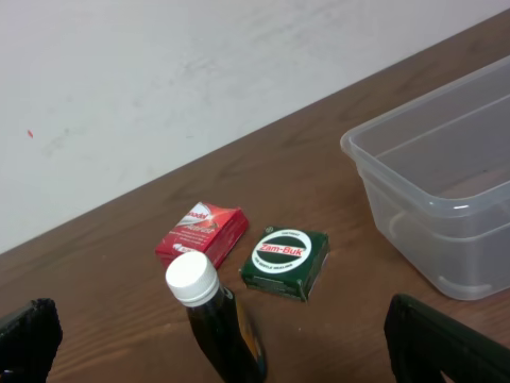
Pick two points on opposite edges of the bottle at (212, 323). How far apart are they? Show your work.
True size: about 3.4 cm
Opposite edges: (194, 334), (240, 307)
Size in the image = sqrt((240 - 194)^2 + (334 - 307)^2) = 53 px
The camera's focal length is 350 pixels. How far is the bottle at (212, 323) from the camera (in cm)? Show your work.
Depth = focal length * true size / size in the image = 350 * 3.4 / 53 = 22.5 cm
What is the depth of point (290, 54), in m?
0.590
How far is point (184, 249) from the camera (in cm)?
36.7
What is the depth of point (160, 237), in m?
0.477
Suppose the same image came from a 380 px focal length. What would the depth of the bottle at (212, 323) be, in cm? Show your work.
Depth = focal length * true size / size in the image = 380 * 3.4 / 53 = 24.4 cm
